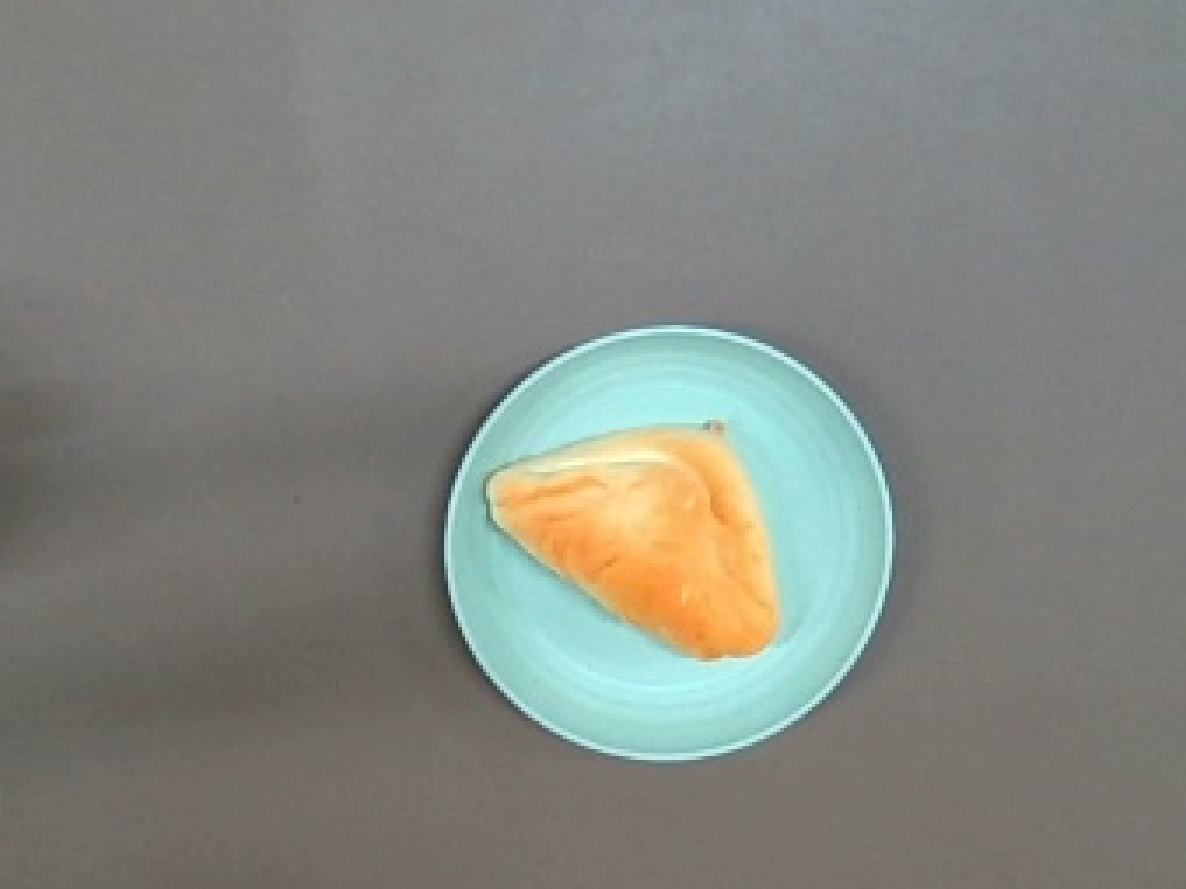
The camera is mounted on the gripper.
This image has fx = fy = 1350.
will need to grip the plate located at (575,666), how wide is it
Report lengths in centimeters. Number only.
20.0

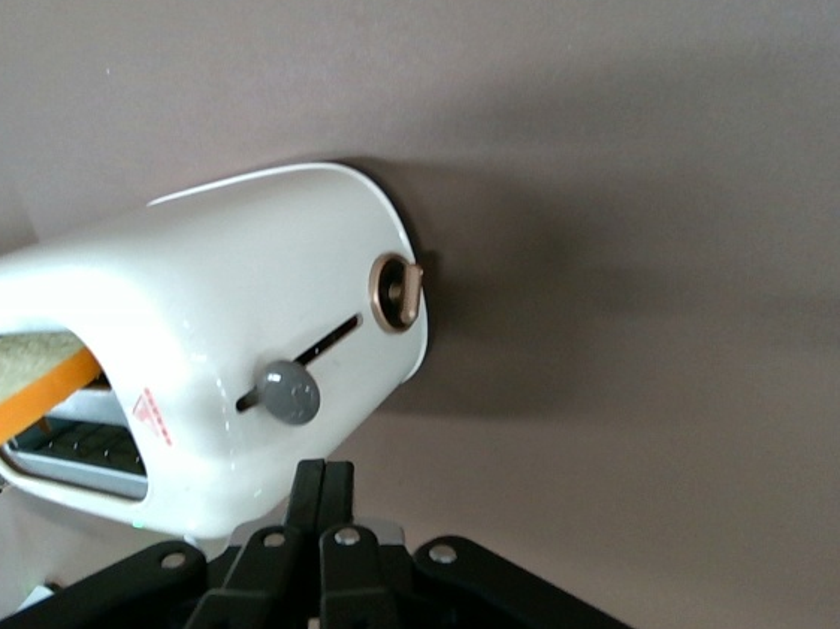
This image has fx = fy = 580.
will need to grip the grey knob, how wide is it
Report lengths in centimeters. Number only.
2.3

